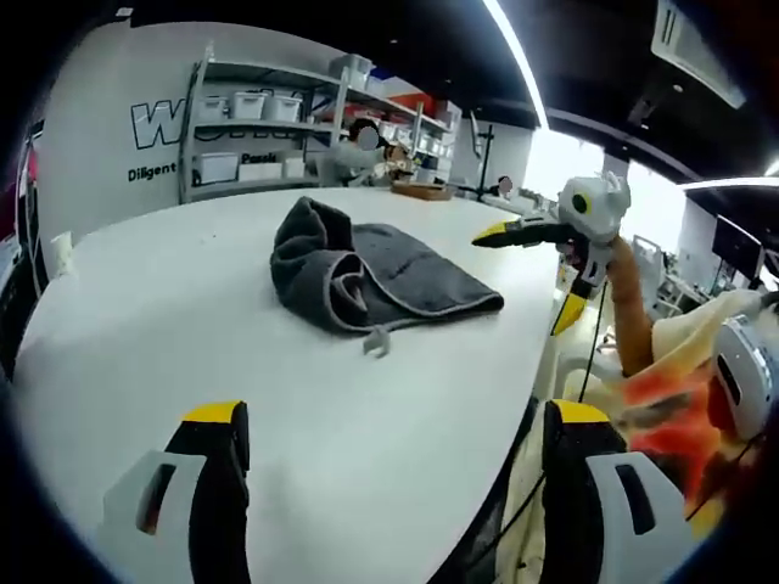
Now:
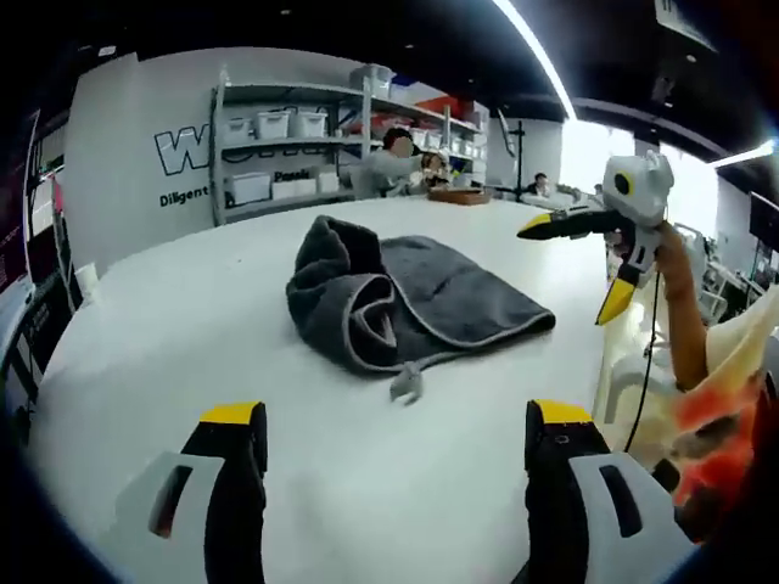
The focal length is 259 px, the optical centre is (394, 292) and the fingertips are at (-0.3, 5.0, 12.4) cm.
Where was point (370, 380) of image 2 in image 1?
[345, 338]
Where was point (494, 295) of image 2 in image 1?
[451, 277]
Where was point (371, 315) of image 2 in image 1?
[347, 284]
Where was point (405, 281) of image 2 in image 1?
[372, 261]
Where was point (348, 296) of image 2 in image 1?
[328, 266]
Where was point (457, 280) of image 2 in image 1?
[417, 263]
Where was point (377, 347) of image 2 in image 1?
[352, 310]
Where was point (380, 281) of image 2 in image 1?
[353, 258]
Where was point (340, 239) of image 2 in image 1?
[320, 218]
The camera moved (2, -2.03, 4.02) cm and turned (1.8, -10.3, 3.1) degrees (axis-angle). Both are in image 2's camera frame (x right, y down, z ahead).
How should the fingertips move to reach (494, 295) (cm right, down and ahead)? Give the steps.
Match in image 1: (451, 277)
Lens distortion: small
With the camera's turn undone = (451, 277) rotated by (-1.8, 10.3, -3.1) degrees = (502, 280)
Disparity in y = 280 - 295 = -15 px
Pixels from centre = 280 - 292 = -12 px
Depth = (focal length * move down - pixels from centre * move ahead) / disparity = (259 * (-2.03) - (-12) * 4.02) / (-15) = (-525.77 - (-48.24)) / (-15) = -477.53 / (-15) = 31.8 cm
Right of the camera: about 13.0 cm
Down from the camera: about 0.4 cm
Offset = (right, down, depth) - fingertips = (13.0, 0.4, 31.8) - (-0.3, 5.0, 12.4) = (13.3, -4.6, 19.4) cm
Between the fingers? no
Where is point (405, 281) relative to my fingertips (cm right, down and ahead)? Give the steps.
Match in image 1: (372, 261)
Lens distortion: small
With the camera's turn undone = (372, 261) rotated by (-1.8, 10.3, -3.1) degrees = (417, 269)
Disparity in x = 417 - 405 = 12 px
Pixels from centre = 417 - 394 = 23 px
Depth = (focal length * move right - pixels from centre * move ahead) / disparity = (259 * 2 - 23 * 4.02) / 12 = (518 - 92.46) / 12 = 425.54 / 12 = 35.5 cm
Right of the camera = (x - centre x) * depth / focal length = (405 - 394) * 35.5 / 259 = 1.5 cm
Down from the camera = (y - centre y) * depth / focal length = (281 - 292) * 35.5 / 259 = -1.5 cm
Offset = (right, down, depth) - fingertips = (1.5, -1.5, 35.5) - (-0.3, 5.0, 12.4) = (1.8, -6.5, 23.1) cm
Between the fingers? no
